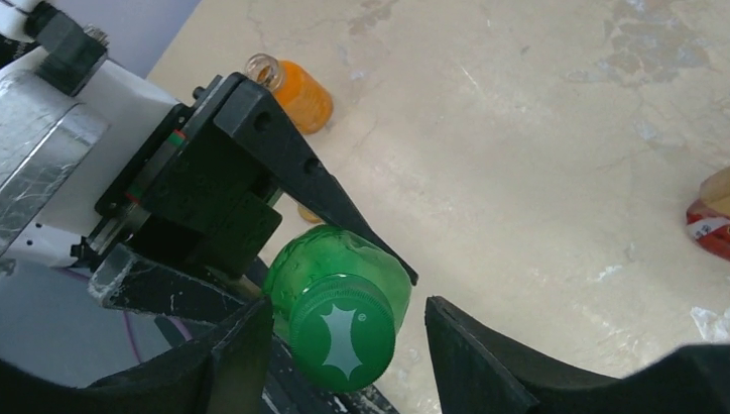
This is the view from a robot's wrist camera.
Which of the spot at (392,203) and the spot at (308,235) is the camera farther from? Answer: The spot at (392,203).
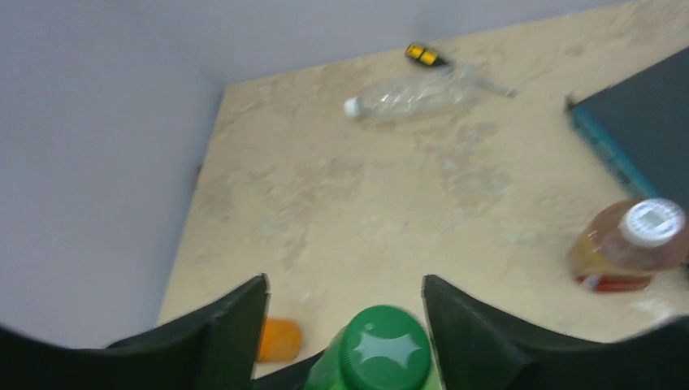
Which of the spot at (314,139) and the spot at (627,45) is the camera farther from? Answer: The spot at (314,139).
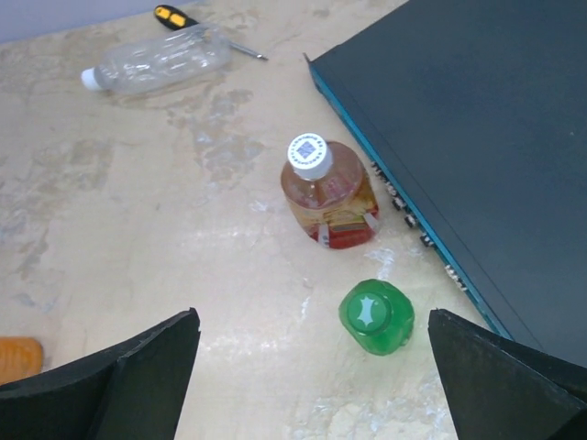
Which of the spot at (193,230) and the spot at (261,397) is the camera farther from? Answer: The spot at (193,230).
